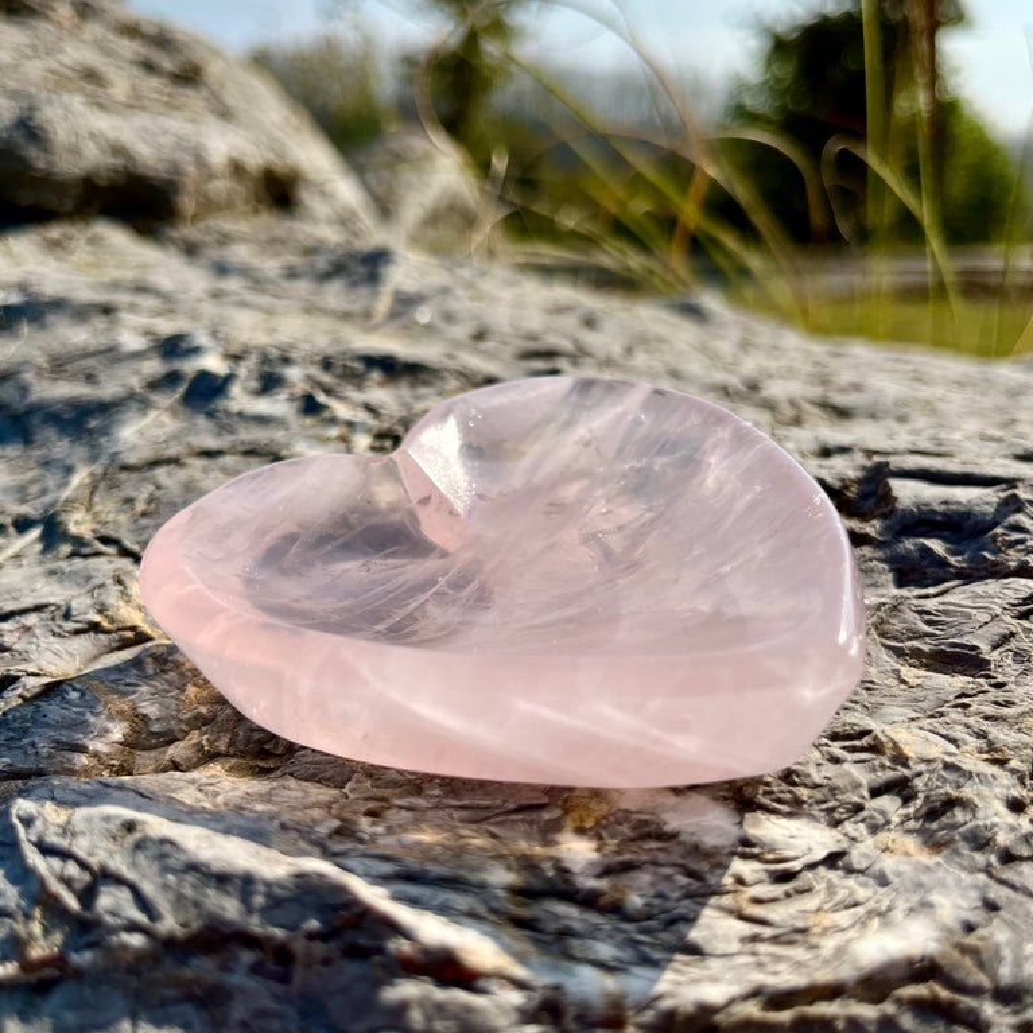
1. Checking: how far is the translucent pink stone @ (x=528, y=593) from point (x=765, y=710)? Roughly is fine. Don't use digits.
twenty-six millimetres
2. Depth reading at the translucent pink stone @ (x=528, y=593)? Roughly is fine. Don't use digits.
one hundred sixty millimetres
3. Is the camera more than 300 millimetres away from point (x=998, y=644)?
no
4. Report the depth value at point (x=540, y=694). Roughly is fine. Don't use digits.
one hundred forty-nine millimetres
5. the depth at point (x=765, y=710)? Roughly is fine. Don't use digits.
one hundred fifty millimetres
